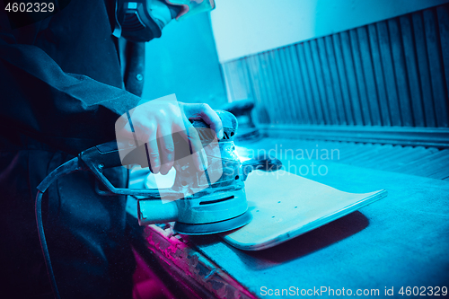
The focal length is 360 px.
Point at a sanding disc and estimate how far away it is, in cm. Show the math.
Location: (213, 225)
Opposite edges: (174, 231), (250, 220)
Size in pixels = sqrt((250 - 174)**2 + (231 - 220)**2) = 77 px
Physical size ~ 14.1 cm
Depth = focal length * physical size / size in pixels = 360 * 14.1 / 77 = 65.9 cm
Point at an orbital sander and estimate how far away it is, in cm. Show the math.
Location: (189, 186)
Opposite edges: (50, 173), (278, 168)
Size in pixels = sqrt((278 - 50)**2 + (173 - 168)**2) = 228 px
Physical size ~ 42.7 cm
Depth = focal length * physical size / size in pixels = 360 * 42.7 / 228 = 67.4 cm
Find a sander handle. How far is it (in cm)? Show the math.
Location: (260, 164)
Opposite edges: (242, 168), (281, 162)
Size in pixels = sqrt((281 - 242)**2 + (168 - 162)**2) = 39 px
Physical size ~ 8.8 cm
Depth = focal length * physical size / size in pixels = 360 * 8.8 / 39 = 81.2 cm
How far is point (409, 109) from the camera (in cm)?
107.6
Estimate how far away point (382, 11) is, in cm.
104.0
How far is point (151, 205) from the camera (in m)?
0.662
